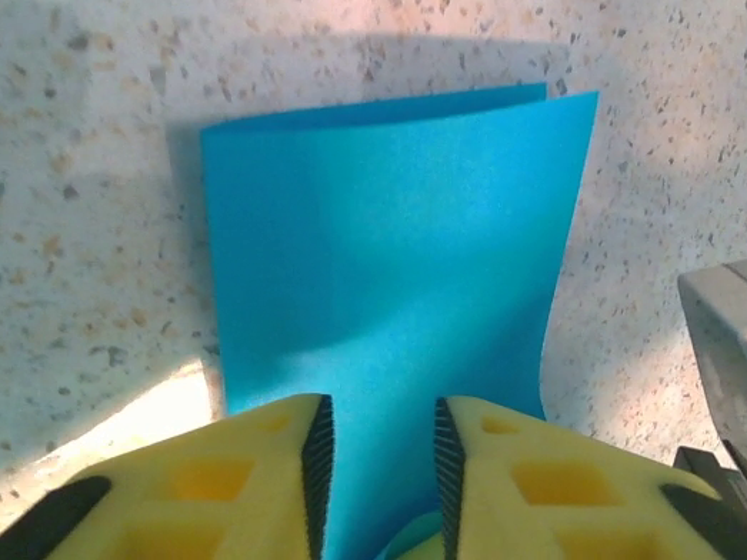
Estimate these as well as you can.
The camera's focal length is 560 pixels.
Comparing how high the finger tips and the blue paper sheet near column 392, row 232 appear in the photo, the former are lower.
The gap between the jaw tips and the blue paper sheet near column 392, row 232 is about 3.9 centimetres.
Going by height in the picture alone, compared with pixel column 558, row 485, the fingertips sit higher.
